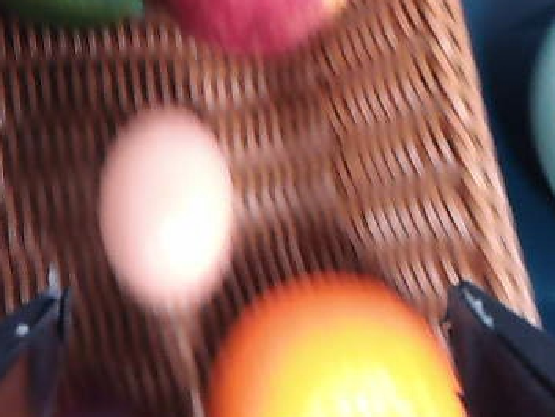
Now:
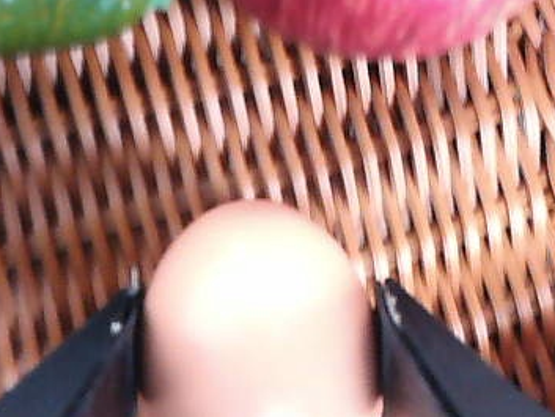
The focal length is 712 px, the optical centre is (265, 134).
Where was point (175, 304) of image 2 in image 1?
[128, 146]
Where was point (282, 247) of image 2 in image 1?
[185, 127]
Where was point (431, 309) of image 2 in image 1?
[263, 223]
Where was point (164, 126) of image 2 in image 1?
[118, 96]
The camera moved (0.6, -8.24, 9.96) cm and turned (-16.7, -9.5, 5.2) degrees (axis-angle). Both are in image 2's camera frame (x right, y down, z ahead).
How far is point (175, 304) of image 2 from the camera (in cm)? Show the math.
In image 1: (128, 146)
Lens distortion: small
Corrected for the turn = (128, 146) rotated by (16.7, 9.5, -5.2) degrees = (238, -58)
Shift in y = -58 - 304 = -362 px
Pixels from centre = -58 - 134 = -192 px
Depth = (focal length * move down - pixels from centre * move ahead) / shift = (712 * (-8.24) - (-192) * 9.96) / (-362) = (-5866.88 - (-1912.32)) / (-362) = -3954.56 / (-362) = 10.9 cm
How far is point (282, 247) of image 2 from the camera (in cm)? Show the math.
In image 1: (185, 127)
Lens distortion: small
Corrected for the turn = (185, 127) rotated by (16.7, 9.5, -5.2) degrees = (293, -85)
Shift in y = -85 - 247 = -332 px
Pixels from centre = -85 - 134 = -219 px
Depth = (focal length * move down - pixels from centre * move ahead) / shift = (712 * (-8.24) - (-219) * 9.96) / (-332) = (-5866.88 - (-2181.24)) / (-332) = -3685.64 / (-332) = 11.1 cm
